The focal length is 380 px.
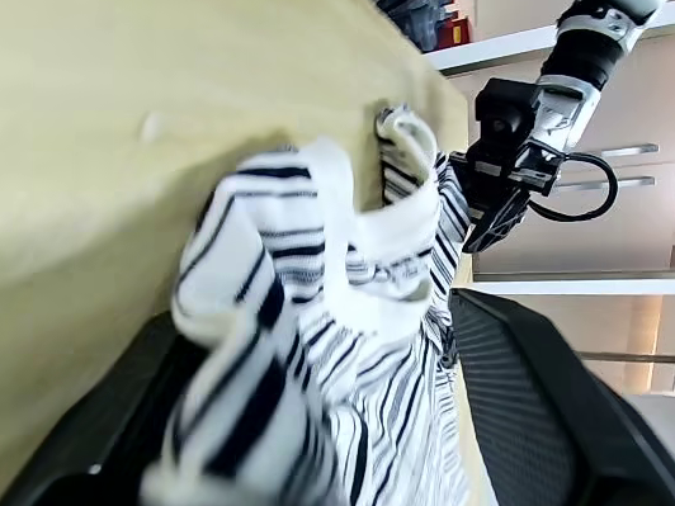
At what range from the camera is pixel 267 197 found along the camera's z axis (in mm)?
96

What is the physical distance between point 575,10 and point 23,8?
403 millimetres

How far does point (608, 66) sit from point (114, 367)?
0.410 m

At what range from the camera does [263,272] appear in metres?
0.082

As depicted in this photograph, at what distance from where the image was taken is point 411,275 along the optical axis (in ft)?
0.579

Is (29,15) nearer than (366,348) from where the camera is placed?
Yes

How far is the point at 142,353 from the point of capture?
0.066 m

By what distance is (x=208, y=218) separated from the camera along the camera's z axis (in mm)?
83

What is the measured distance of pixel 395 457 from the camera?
165mm

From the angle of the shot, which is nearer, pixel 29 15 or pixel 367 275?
pixel 29 15

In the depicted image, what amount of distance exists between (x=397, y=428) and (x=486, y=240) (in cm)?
19.2

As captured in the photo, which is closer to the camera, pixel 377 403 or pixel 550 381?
pixel 550 381

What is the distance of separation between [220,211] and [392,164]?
126 millimetres

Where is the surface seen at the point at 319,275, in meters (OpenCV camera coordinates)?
(-0.005, 0.007, 0.114)

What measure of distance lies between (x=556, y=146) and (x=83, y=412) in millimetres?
361

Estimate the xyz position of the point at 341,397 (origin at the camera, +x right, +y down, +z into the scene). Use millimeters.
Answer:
(2, 50, 130)

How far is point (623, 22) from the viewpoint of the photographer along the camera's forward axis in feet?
1.013

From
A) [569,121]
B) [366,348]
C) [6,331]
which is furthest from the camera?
[569,121]

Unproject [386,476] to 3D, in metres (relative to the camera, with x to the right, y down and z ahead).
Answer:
(0.020, 0.093, 0.154)

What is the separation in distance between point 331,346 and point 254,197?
58 millimetres

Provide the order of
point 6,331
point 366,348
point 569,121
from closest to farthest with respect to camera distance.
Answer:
point 6,331, point 366,348, point 569,121

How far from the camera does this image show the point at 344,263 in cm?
12.8

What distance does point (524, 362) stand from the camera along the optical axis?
2.42 inches
